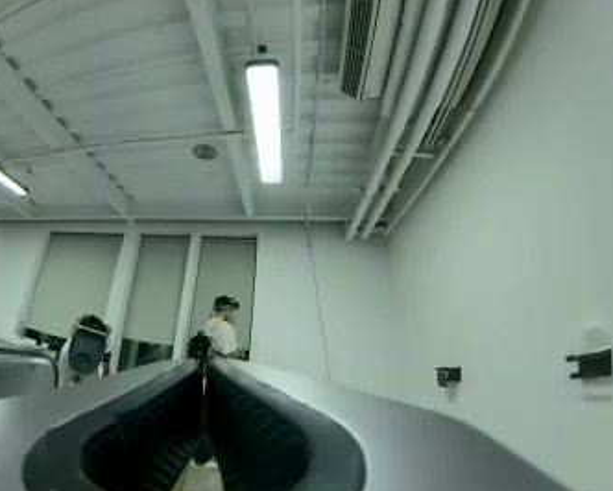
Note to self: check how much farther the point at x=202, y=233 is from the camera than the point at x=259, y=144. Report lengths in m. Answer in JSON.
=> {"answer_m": 1.53}
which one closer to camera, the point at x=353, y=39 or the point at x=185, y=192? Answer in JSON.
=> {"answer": "point at x=353, y=39"}
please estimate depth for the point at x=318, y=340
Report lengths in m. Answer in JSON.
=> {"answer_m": 3.20}
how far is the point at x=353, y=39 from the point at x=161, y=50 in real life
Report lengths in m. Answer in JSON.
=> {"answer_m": 1.30}
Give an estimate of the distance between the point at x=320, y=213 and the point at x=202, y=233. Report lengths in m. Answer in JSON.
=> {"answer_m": 1.60}
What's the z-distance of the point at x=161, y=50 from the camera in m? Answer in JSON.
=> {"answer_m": 1.50}
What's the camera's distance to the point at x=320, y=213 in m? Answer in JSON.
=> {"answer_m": 3.64}
